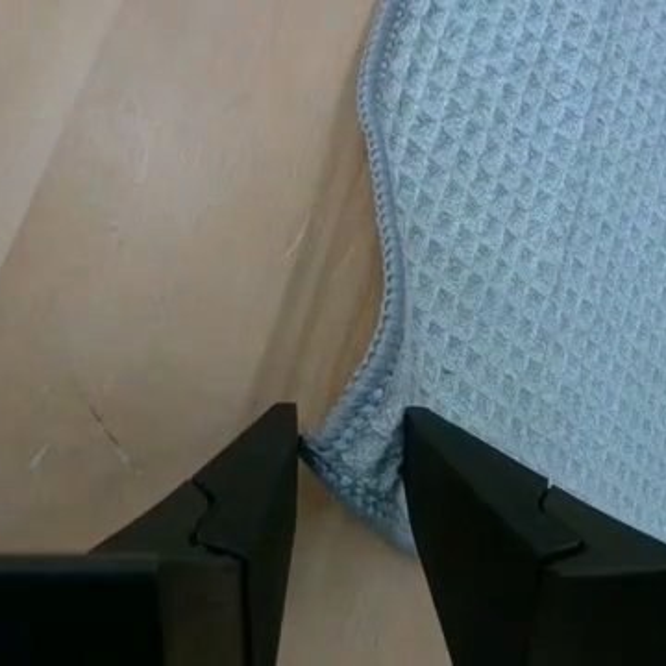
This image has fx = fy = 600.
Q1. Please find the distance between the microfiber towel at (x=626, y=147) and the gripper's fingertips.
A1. Around 12.3 centimeters to the microfiber towel at (x=626, y=147).

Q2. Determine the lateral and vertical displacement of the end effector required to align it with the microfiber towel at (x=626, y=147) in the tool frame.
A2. You'd move 8.1 centimeters to the right and 4.9 centimeters up.

